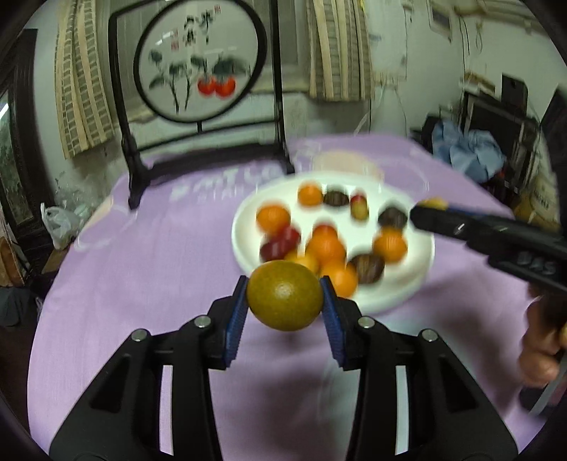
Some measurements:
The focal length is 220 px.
A straight line from the black-framed round screen seen at (202, 64) to the white plate seen at (244, 220) would be 32 cm long.
In camera coordinates, the black-framed round screen seen at (202, 64) has a depth of 31 cm.
Of the purple cloth seen at (141, 270) and pixel (364, 400), the one nearer the lens is pixel (364, 400).
From where the picture was taken, pixel (192, 261) is about 26 cm away.
The white plate seen at (244, 220) sits 28 cm from the camera.
